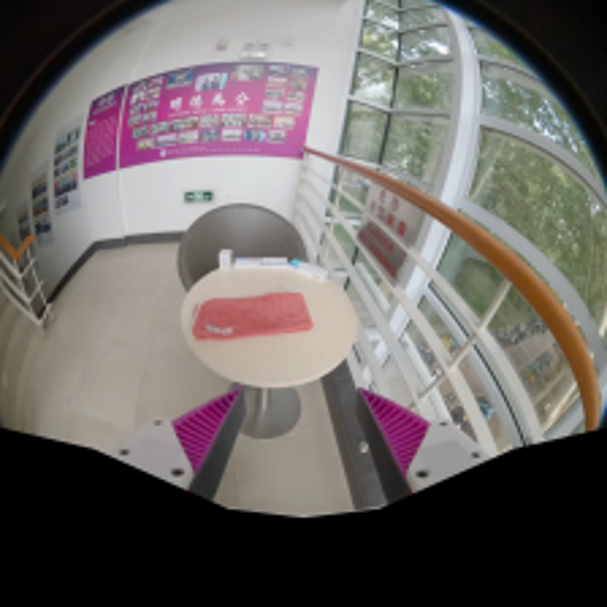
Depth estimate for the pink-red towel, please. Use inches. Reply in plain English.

The pink-red towel is at a depth of 29.1 inches.

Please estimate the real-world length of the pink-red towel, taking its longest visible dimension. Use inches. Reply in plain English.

Taking its longest dimension, the pink-red towel measures about 14.0 inches.

